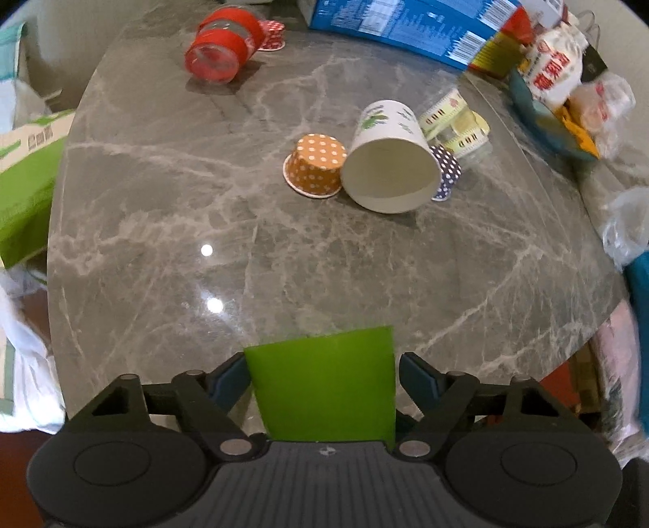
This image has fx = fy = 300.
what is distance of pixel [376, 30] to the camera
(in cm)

Looks like 33 cm.

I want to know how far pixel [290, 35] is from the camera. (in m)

It's about 0.30 m away.

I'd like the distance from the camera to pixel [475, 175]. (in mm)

Somewhere near 292 mm.

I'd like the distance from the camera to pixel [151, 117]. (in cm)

Looks like 20 cm.

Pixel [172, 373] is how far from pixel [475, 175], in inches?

It comes to 13 in.

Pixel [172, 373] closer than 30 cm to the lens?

yes

